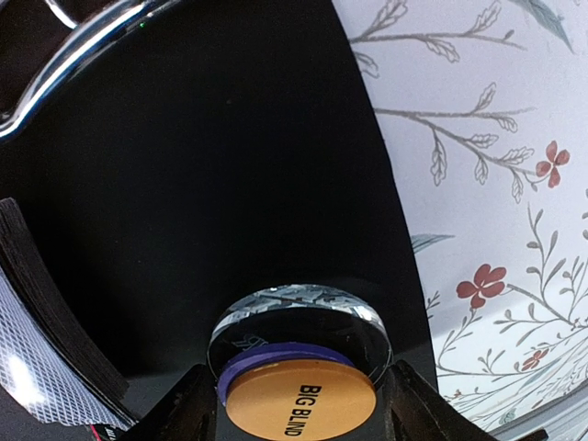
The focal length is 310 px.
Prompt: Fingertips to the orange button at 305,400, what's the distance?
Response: 11 millimetres

